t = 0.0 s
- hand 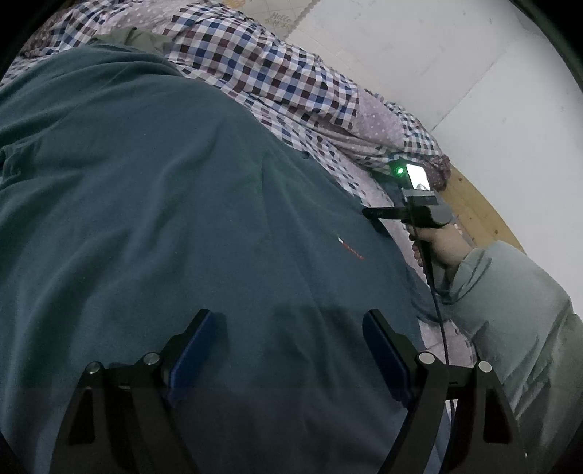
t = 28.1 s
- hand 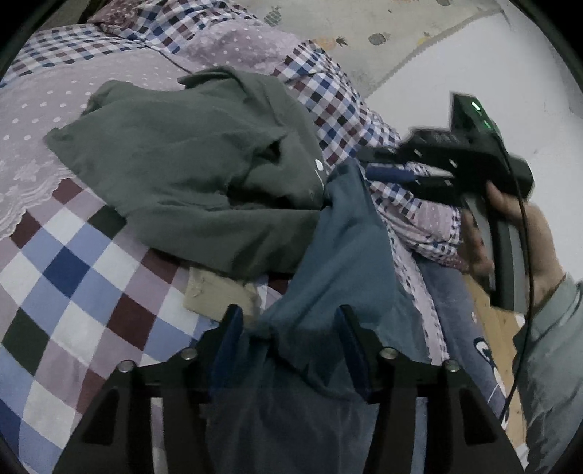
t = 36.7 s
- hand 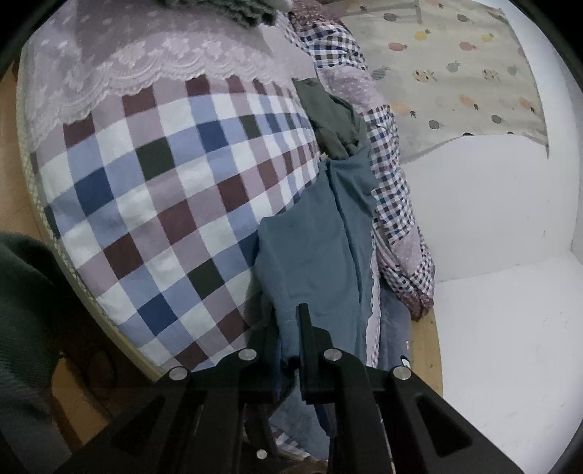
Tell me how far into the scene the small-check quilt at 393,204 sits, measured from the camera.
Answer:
94.9 centimeters.
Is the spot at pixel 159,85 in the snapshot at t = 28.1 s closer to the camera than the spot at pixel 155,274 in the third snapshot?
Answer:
No.
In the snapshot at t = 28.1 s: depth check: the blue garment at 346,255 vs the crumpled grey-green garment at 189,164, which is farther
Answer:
The blue garment.
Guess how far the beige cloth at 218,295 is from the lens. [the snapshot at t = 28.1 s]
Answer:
14.0 centimeters.
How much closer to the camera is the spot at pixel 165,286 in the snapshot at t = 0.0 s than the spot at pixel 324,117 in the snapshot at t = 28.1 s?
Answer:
38.7 centimeters.
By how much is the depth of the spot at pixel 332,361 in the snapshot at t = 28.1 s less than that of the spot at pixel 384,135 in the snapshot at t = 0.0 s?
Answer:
51.5 centimeters.
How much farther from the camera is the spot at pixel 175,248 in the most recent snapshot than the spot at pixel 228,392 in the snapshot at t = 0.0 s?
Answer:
4.8 centimeters.
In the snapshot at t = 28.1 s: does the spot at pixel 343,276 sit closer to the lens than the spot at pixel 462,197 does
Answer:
Yes.
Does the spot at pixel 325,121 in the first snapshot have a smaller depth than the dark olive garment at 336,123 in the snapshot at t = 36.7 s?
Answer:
No.
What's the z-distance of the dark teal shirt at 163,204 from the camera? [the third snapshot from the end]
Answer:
12.9 centimeters.
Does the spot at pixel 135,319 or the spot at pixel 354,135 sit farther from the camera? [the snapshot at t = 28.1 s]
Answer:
The spot at pixel 354,135.
